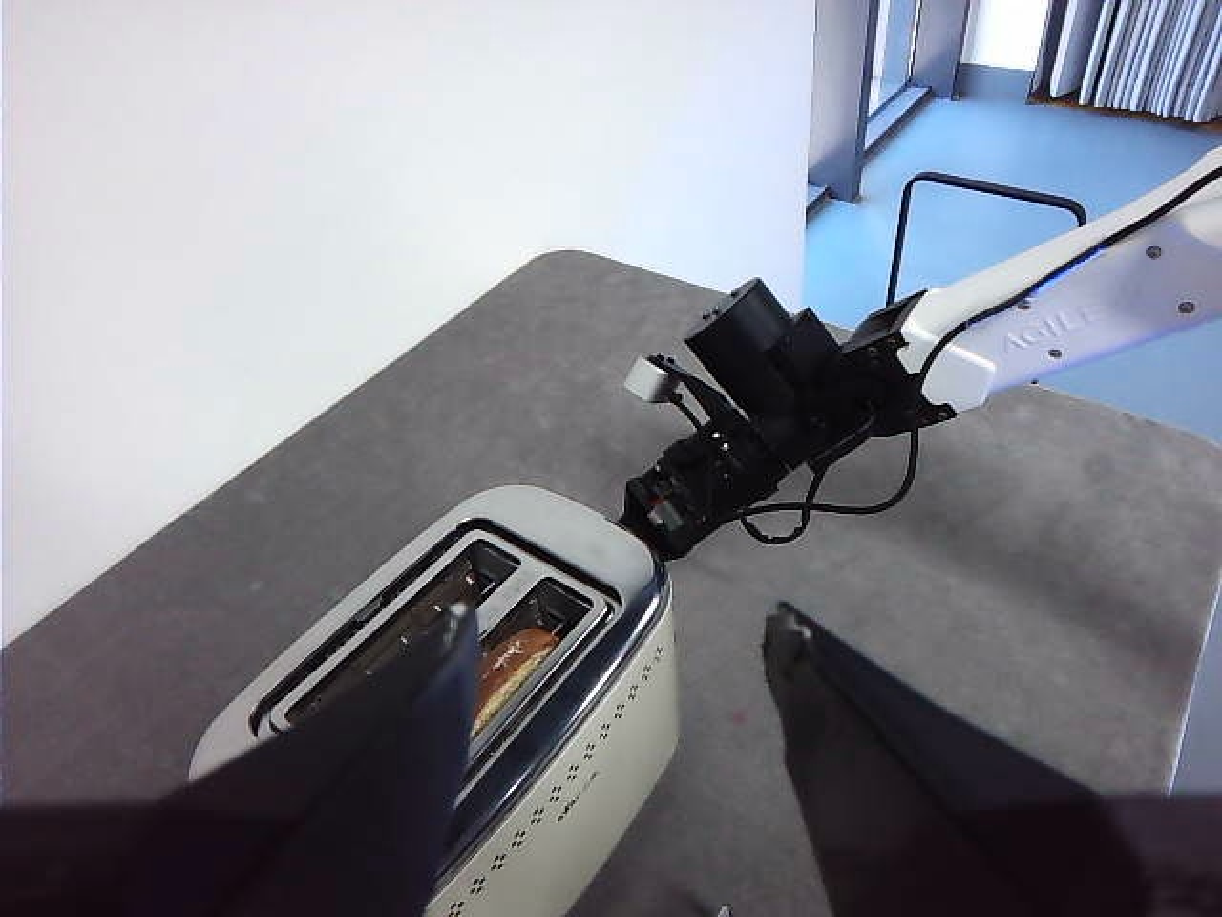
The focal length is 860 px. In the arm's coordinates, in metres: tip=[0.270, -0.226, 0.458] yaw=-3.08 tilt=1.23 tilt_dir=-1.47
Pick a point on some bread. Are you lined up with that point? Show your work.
Bread: pixel (520, 654)
Spot straight below the gripper: below the picture
Gap right in the picture ≈ -0.084 m
Gap up in the picture ≈ 0.199 m
Picture right, in the arm's axes = (cos(yaw), sin(yaw)) = (cos(-3.08), sin(-3.08)) = (-0.998, -0.062)
Picture up, in the arm's axes = (-sin(yaw), cos(yaw)) = (0.062, -0.998)
Move = gap right × picture right + gap up × picture up = -0.084 × (-0.998, -0.062) + 0.199 × (0.062, -0.998) = (0.096, -0.193) m
New position = tip + move = (0.270, -0.226) + (0.096, -0.193) = (0.366, -0.419) m
Length of the move = √(0.096² + (-0.193)²) = 0.216 m
Lined up (within 0.02 m)? 0.216 ≥ 0.02, so no
